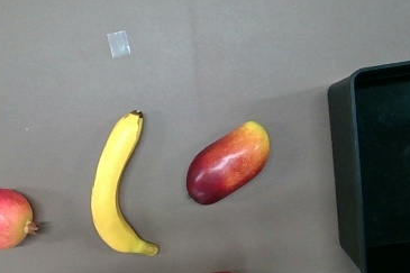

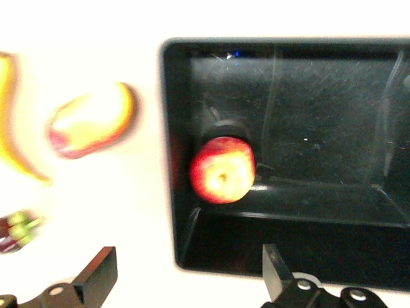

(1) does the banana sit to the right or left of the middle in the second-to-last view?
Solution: Left
